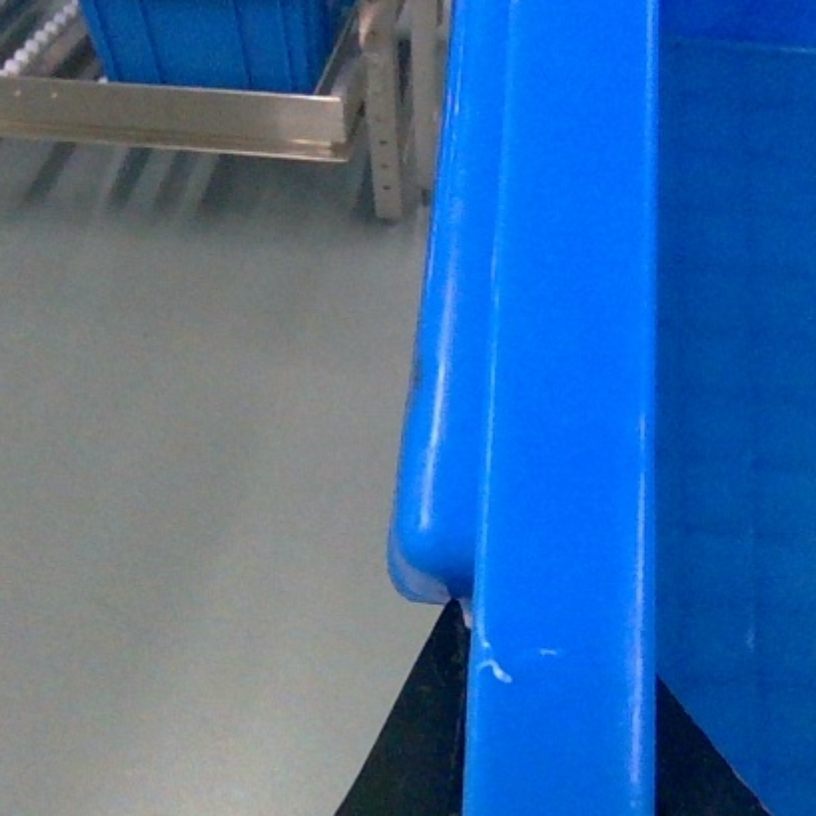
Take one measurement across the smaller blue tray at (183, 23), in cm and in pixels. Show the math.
Physical size ≈ 36.5 cm
Edge pixels: (86, 23), (342, 23)
Size in the image = 342 - 86 = 256 px
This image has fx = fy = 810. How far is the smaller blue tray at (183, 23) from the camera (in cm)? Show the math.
Depth = focal length * physical size / size in the image = 810 * 36.5 / 256 = 115.5 cm
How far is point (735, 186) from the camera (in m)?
0.262
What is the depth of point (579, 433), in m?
0.068
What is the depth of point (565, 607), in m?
0.065
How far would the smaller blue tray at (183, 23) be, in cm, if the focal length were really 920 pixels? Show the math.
Depth = focal length * physical size / size in the image = 920 * 36.5 / 256 = 131.2 cm
